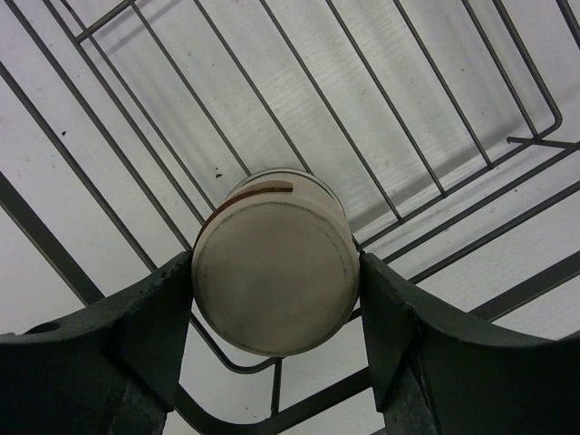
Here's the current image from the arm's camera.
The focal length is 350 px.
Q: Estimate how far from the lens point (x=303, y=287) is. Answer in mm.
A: around 132 mm
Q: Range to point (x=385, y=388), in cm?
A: around 11.0 cm
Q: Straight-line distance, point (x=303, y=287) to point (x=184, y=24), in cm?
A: around 18.3 cm
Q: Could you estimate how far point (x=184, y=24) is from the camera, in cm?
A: around 21.6 cm
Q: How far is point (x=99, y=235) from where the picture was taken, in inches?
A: around 9.6 in
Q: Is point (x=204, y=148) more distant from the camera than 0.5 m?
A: no
